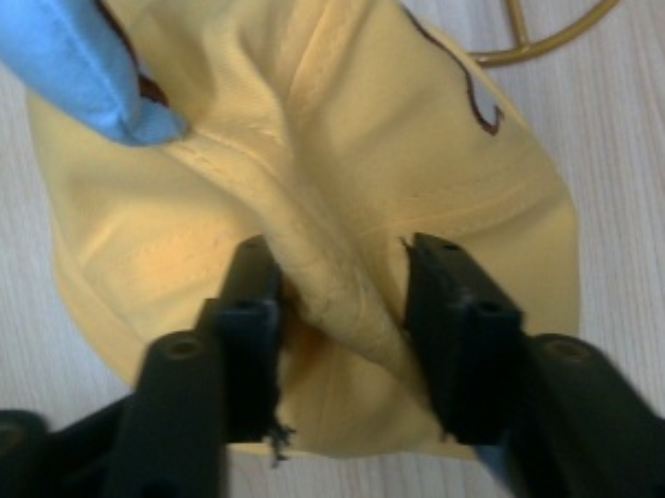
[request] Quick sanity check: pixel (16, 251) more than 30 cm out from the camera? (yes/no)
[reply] No.
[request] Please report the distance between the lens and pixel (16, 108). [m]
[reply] 0.184 m.
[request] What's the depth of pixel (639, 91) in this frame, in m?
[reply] 0.213 m.
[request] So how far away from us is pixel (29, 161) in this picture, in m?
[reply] 0.187 m.
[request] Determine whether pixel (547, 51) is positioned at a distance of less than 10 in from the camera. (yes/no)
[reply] Yes.
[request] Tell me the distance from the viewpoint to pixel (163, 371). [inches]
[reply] 2.5 in.
